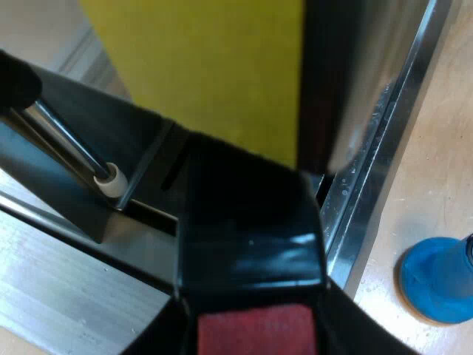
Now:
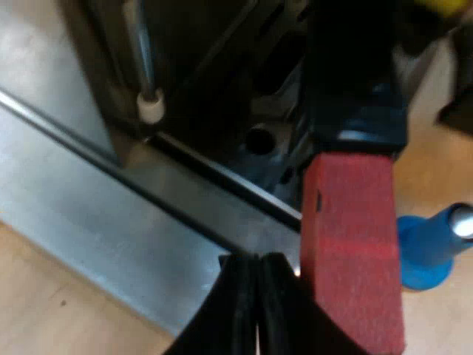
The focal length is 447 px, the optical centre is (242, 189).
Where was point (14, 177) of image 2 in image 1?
out of view
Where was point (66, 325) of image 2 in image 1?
out of view
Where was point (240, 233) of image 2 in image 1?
hidden
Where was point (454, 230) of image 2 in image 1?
out of view
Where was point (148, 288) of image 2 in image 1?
out of view
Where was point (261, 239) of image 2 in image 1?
hidden
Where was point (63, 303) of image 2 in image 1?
out of view
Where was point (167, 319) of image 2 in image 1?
out of view
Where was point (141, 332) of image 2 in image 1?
out of view
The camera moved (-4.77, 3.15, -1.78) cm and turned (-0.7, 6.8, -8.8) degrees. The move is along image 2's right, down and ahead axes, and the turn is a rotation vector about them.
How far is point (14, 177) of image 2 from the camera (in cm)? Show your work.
Same point in image 1: out of view, so can't triangulate
Estimated depth ≈ 24.4 cm
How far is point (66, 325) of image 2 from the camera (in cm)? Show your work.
Same point in image 1: out of view, so can't triangulate
Estimated depth ≈ 26.7 cm
